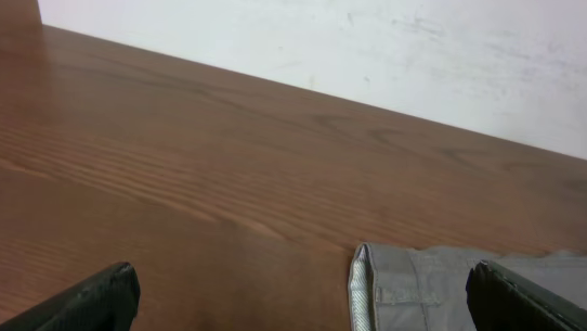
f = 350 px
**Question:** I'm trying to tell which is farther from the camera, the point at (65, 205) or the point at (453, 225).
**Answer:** I'd go with the point at (453, 225).

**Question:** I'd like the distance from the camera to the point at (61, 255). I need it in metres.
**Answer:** It's about 0.265 meters away.

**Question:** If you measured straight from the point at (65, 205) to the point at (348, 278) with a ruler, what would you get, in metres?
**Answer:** I'd say 0.248 meters.

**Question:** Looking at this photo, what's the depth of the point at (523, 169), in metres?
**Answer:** Somewhere near 0.511 meters.

